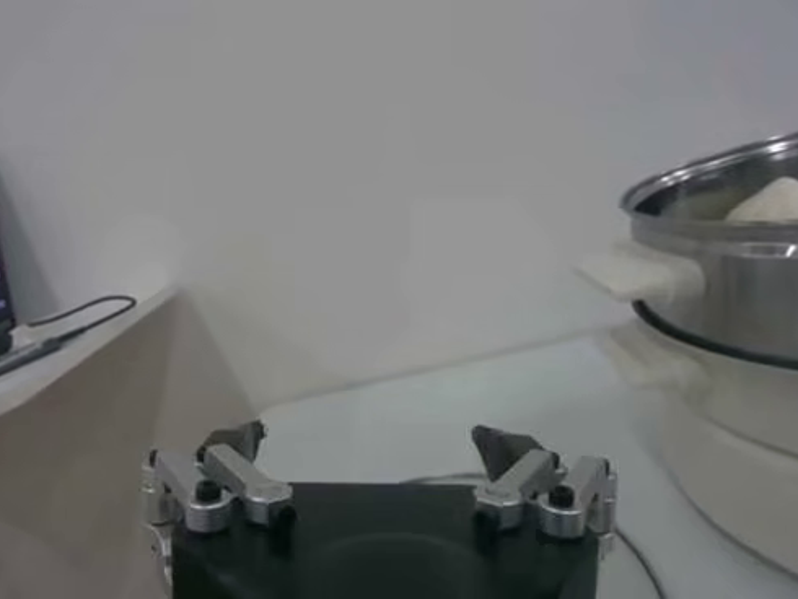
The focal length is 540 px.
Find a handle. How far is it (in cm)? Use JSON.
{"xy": [634, 271], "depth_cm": 31.7}
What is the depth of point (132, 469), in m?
0.845
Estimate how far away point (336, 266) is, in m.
0.712
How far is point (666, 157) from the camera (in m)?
0.621
